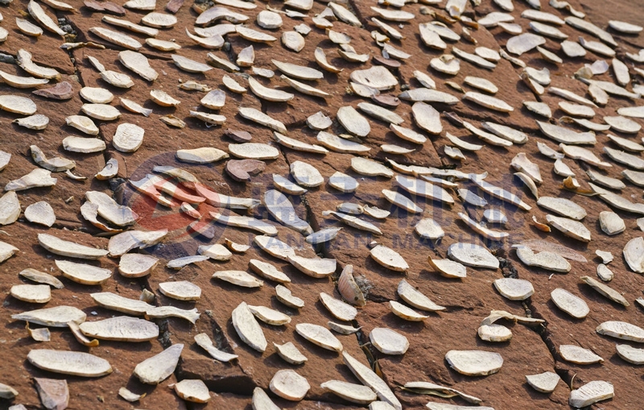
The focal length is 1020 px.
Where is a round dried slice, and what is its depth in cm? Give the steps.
Position in the image: (69, 362)
Opposite edges: (26, 356), (111, 369)
Size in pixels = sqrt((111 - 26)**2 + (369 - 356)**2) = 86 px
Real size ~ 7.8 cm
Depth = focal length * real size / size in pixels = 1020 * 7.8 / 86 = 92.5 cm
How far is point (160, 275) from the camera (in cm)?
105.8
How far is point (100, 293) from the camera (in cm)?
101.3
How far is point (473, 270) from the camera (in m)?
1.202
